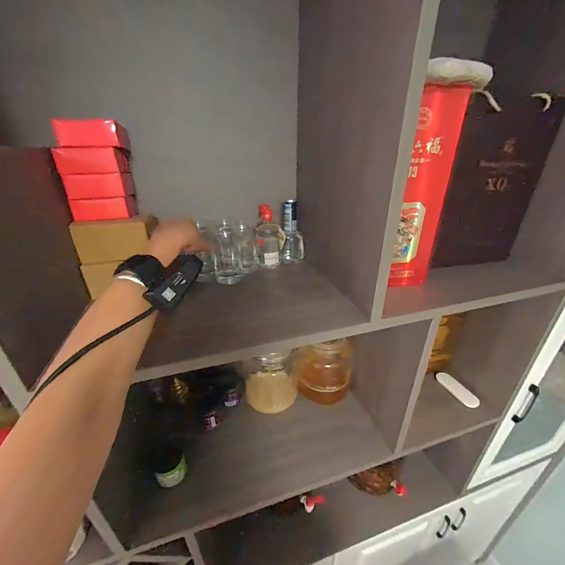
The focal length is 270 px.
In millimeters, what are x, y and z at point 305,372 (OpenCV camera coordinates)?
(59, 229, 679)

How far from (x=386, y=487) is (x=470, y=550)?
0.810 m

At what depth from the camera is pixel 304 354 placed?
678 millimetres

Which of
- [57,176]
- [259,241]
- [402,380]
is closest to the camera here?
[57,176]

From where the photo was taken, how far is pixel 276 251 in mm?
545

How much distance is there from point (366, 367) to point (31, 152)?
758 millimetres

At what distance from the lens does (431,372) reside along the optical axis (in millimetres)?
758

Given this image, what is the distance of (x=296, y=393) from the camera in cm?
71.0

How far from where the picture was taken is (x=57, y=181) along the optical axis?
39.9 cm

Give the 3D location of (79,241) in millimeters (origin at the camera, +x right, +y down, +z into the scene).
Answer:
(-319, -64, 420)

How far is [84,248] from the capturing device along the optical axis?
0.430 metres

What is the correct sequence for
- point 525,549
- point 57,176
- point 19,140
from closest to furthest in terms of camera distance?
point 19,140 → point 57,176 → point 525,549

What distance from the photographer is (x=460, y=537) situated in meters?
1.152

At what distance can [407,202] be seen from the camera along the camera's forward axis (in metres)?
0.427

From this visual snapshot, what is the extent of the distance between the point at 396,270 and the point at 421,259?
0.045 metres

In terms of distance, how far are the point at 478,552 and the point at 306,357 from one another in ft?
4.168

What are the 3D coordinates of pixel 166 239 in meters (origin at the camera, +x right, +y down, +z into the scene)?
(-0.161, -0.060, 0.372)

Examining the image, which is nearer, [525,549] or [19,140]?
[19,140]

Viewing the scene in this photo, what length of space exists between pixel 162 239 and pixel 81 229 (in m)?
0.159

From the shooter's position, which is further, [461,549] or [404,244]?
[461,549]

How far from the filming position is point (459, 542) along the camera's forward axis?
1.152 metres

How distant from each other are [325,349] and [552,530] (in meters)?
1.389
